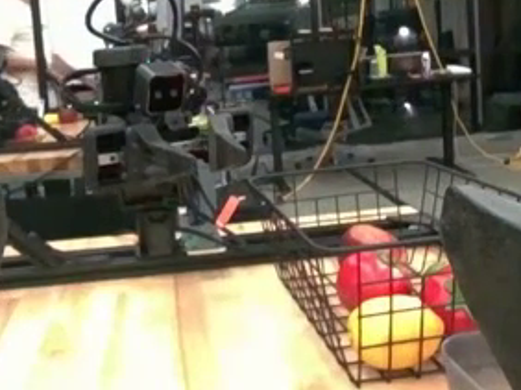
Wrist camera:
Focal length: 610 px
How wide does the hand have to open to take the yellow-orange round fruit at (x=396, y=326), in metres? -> 0.07 m
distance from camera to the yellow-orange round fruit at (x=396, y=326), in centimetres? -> 49 cm
